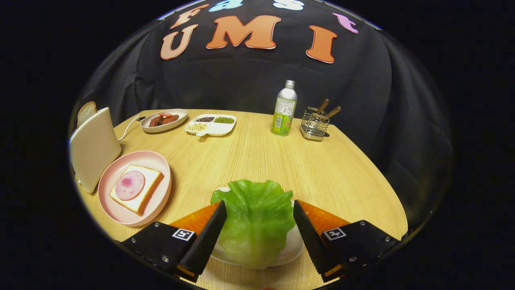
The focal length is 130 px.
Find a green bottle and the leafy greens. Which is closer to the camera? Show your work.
Green bottle: at (284, 108), depth ≈ 37.7 cm
Leafy greens: at (257, 217), depth ≈ 15.8 cm
Comparison: 15.8 < 37.7
Closer: leafy greens
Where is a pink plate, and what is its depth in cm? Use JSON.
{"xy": [157, 161], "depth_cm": 22.7}
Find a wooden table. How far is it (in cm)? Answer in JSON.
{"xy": [257, 161], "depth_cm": 30.7}
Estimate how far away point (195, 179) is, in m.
0.231
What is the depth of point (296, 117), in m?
0.704
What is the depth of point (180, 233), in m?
0.060
